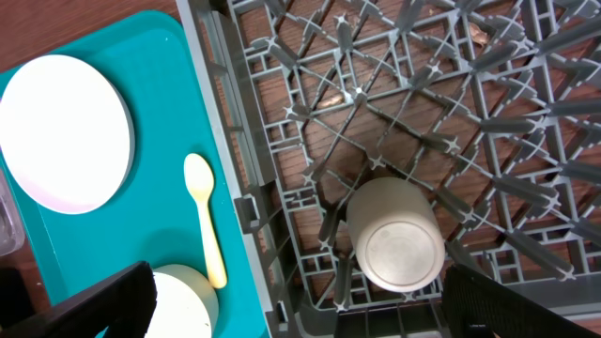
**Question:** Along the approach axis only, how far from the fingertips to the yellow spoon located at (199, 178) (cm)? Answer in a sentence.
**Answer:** Depth-wise, along the approach, the yellow spoon located at (199, 178) lies in front of the fingers by 23.0 cm.

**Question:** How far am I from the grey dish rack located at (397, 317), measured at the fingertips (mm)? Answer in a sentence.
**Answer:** From the end effector fingertips to the grey dish rack located at (397, 317) it is 240 mm.

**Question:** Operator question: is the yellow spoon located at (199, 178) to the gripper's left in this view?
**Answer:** Yes

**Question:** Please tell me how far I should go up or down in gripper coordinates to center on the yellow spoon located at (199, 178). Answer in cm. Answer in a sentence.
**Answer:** For the arm to point straight at the yellow spoon located at (199, 178), its up/down shift in the end effector's frame is 8.1 cm down.

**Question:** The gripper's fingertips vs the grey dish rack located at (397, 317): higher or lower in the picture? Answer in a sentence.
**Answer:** In the picture, the gripper's fingertips appear higher than the grey dish rack located at (397, 317).

